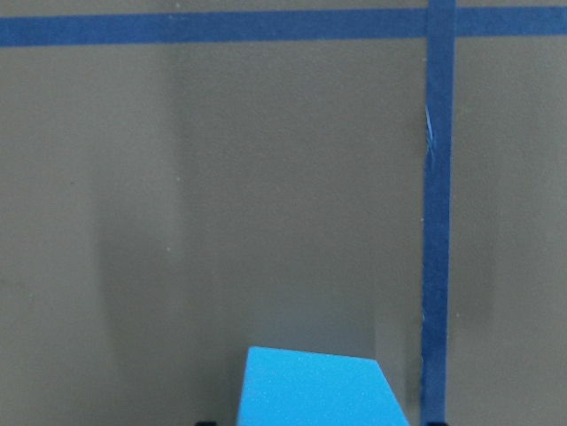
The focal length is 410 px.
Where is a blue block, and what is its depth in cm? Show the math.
Position in the image: (292, 388)
Edge pixels: (243, 386), (389, 386)
Apparent size = 389 − 243 = 146 px
Real size ≈ 5.0 cm
Distance = focal length × real size ÷ apparent size = 410 × 5.0 ÷ 146 = 14.0 cm
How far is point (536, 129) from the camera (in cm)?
15.2
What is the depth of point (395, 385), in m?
0.164
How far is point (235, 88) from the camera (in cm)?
14.8
